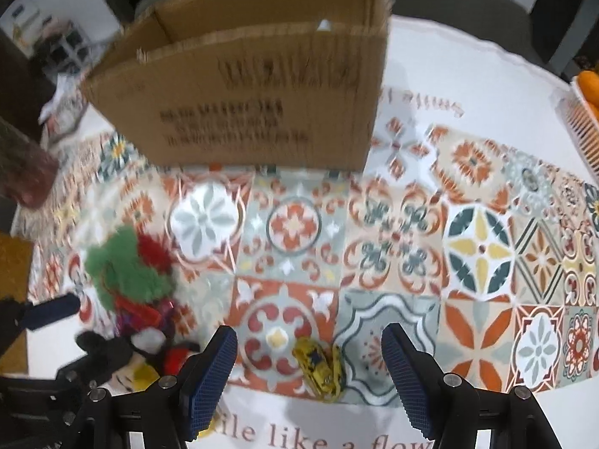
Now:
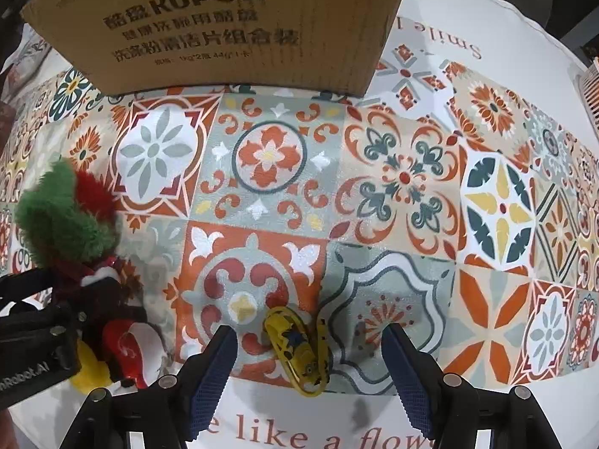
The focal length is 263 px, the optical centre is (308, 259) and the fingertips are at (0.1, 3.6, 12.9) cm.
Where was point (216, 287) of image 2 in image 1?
[256, 324]
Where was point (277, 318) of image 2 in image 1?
[302, 344]
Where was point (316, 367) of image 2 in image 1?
[332, 379]
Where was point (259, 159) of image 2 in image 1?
[286, 228]
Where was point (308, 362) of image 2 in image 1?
[326, 375]
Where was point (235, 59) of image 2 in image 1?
[263, 150]
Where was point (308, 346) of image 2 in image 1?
[325, 364]
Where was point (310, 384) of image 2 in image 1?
[329, 395]
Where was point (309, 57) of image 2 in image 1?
[317, 149]
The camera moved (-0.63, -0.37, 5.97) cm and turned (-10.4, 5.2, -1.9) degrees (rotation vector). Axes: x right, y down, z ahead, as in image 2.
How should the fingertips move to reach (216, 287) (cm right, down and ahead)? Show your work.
In image 1: (256, 324)
Lens distortion: too large to triangulate
Estimated depth ≈ 16.1 cm
Right of the camera ≈ -5.9 cm
Down from the camera ≈ 1.8 cm
From the fingertips = (right, down, depth) - fingertips = (-5.9, 1.8, 16.1) - (0.1, 3.6, 12.9) = (-6.0, -1.8, 3.2) cm
Is that point where the fingertips would close? no
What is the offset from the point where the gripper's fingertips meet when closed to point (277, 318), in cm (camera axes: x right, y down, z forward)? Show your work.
In image 1: (302, 344)
Lens distortion: too large to triangulate
Estimated depth ≈ 13.9 cm
Right of the camera = (x - centre x) * depth / focal length = (277 - 308) * 13.9 / 263 = -1.6 cm
Down from the camera = (y - centre y) * depth / focal length = (318 - 259) * 13.9 / 263 = 3.1 cm
From the fingertips = (right, down, depth) - fingertips = (-1.6, 3.1, 13.9) - (0.1, 3.6, 12.9) = (-1.7, -0.5, 1.0) cm
Is that point where the fingertips would close? maybe
